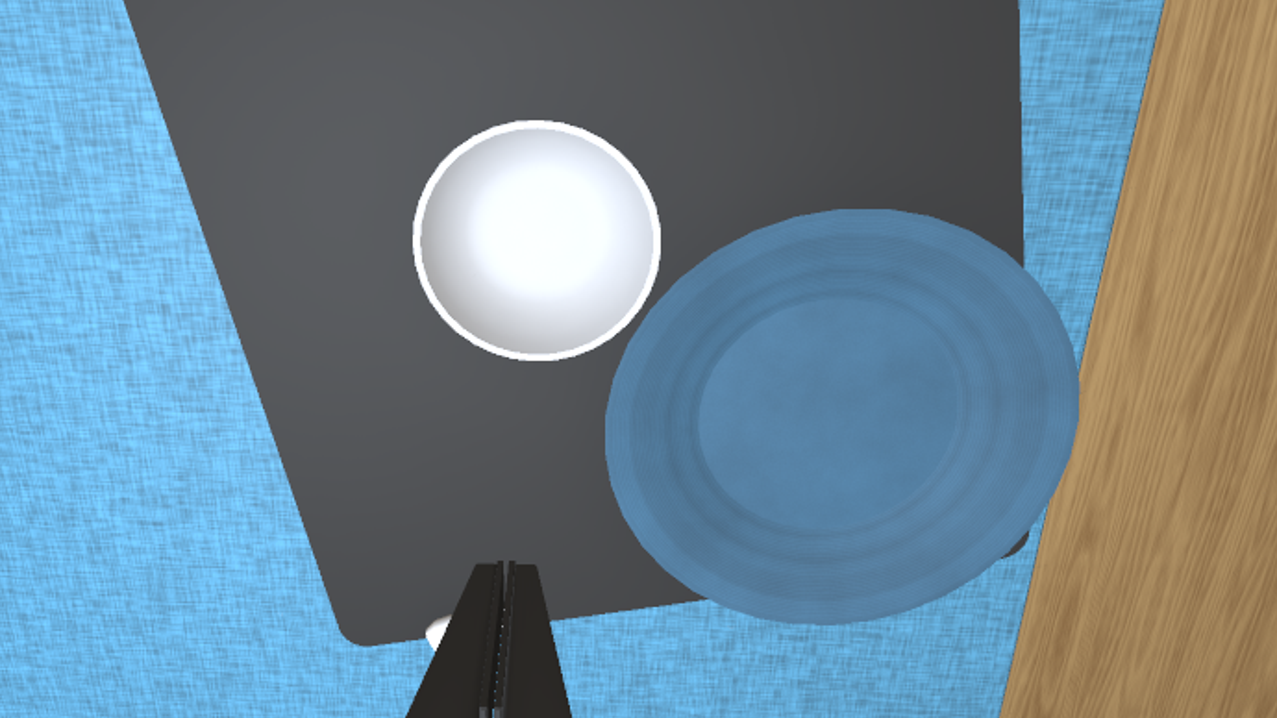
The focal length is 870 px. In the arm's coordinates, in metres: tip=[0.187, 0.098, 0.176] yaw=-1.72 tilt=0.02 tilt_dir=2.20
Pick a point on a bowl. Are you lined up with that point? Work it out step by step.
Bowl: pixel (537, 241)
Spot straight below the gripper: (547, 247)
Offset right in the image: about -0.005 m
Offset up in the image: about 0.003 m
Image right, in the arm's axes = (cos(yaw), sin(yaw)) = (cos(-1.72), sin(-1.72)) = (-0.149, -0.989)
Image up, in the arm's axes = (-sin(yaw), cos(yaw)) = (0.989, -0.149)
Move = offset right * image right + offset up * image up = -0.005 * (-0.149, -0.989) + 0.003 * (0.989, -0.149) = (0.004, 0.004) m
Goal = tip + move = (0.187, 0.098) + (0.004, 0.004) = (0.191, 0.102) m
Distance to move = sqrt(0.004^2 + 0.004^2) = 0.006 m
Lined up (within 0.02 m)? 0.006 < 0.02, so yes
